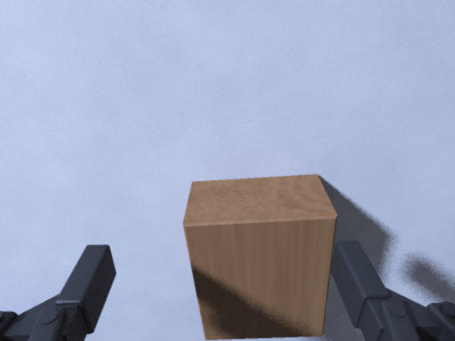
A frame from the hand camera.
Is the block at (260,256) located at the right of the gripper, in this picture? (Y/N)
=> Y
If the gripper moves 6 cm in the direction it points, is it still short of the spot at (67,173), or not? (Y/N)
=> N
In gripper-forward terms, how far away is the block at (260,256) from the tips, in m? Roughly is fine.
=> 0.01 m
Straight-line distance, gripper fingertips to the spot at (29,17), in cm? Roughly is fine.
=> 12 cm
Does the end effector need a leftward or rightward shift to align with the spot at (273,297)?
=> right
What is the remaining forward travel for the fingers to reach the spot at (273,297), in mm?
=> 11 mm
